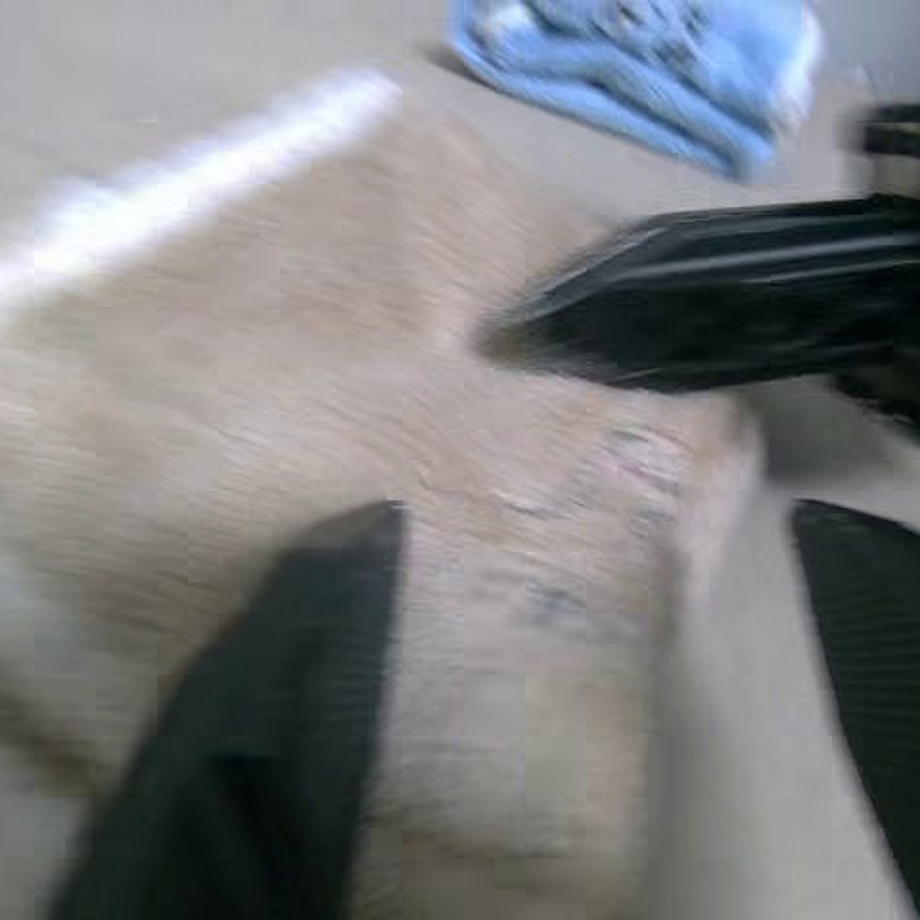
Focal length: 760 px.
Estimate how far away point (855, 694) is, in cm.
8.4
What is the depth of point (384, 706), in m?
0.087
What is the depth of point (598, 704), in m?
0.106
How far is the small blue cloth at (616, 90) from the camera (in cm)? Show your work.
Real size ≈ 13.3 cm
Endpoints: (501, 90), (811, 90)
Size in pixels = 811 − 501 = 310 px
Distance = focal length × real size / size in pixels = 760 × 13.3 / 310 = 32.6 cm
